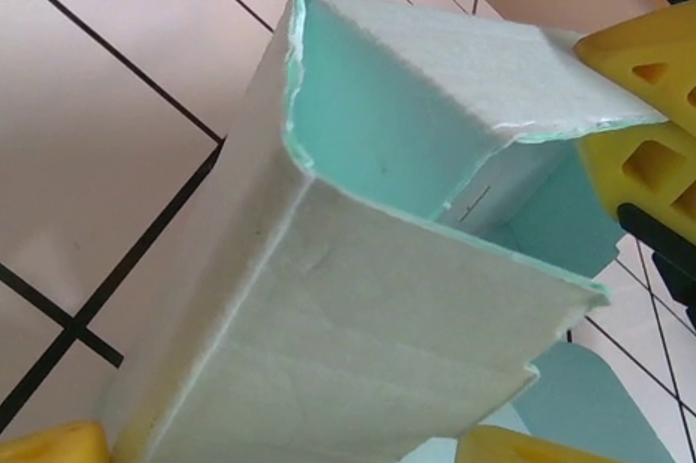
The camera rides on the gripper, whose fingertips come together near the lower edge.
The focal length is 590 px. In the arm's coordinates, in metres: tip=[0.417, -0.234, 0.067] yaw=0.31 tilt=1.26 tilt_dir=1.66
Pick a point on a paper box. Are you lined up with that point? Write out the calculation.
Paper box: pixel (354, 312)
Where the gripper would land, going straight down: (282, 453)
Error right in the image ≈ -0.015 m, after correcting for the viewing angle (in raw pixels, the point is right of the landing spot)
Error up in the image ≈ 0.000 m
Image right, in the arm's axes = (cos(yaw), sin(yaw)) = (cos(0.31), sin(0.31)) = (0.952, 0.305)
Image up, in the arm's axes = (-sin(yaw), cos(yaw)) = (-0.305, 0.952)
Move = error right × image right + error up × image up = -0.015 × (0.952, 0.305) + 0.000 × (-0.305, 0.952) = (-0.014, -0.005) m
New position = tip + move = (0.417, -0.234) + (-0.014, -0.005) = (0.403, -0.239) m
Length of the move = √((-0.014)² + (-0.005)²) = 0.015 m
Lined up (within 0.02 m)? 0.015 < 0.02, so yes
